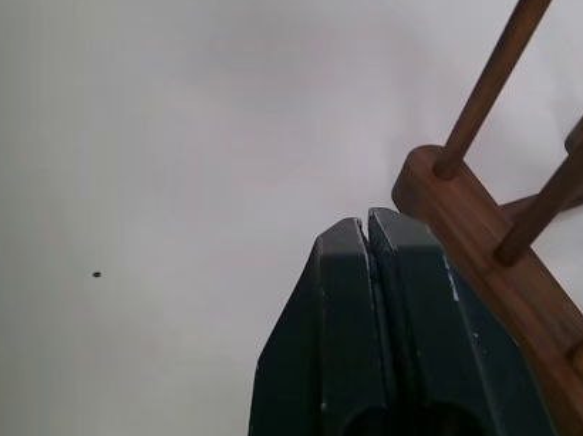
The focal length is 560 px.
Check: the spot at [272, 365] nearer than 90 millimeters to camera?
yep
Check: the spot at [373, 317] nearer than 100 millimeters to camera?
yep
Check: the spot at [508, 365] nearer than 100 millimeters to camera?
yep
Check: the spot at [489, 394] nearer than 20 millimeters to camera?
nope
